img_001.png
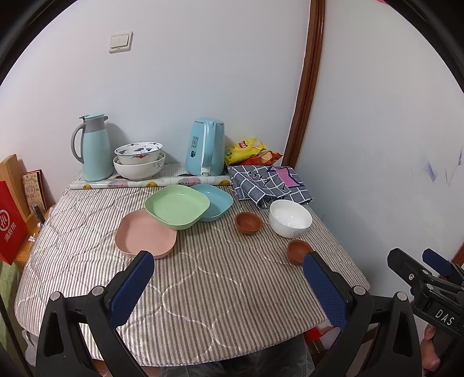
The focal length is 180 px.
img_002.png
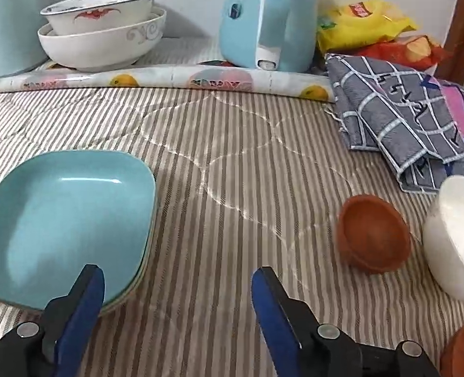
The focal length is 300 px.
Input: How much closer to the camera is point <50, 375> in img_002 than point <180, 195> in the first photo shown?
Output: 41.5 centimeters
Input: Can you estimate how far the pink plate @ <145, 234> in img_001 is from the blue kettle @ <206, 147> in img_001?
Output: Approximately 30.9 centimeters
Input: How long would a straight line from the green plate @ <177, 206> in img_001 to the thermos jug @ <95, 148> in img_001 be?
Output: Approximately 38.3 centimeters
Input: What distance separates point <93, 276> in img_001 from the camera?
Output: Approximately 26.0 centimeters
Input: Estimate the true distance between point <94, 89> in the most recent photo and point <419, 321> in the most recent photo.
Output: Approximately 45.1 centimeters
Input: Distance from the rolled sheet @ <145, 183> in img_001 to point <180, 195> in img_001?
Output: Approximately 16.0 centimeters
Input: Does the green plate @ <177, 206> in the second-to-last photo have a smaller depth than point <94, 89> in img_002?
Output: No
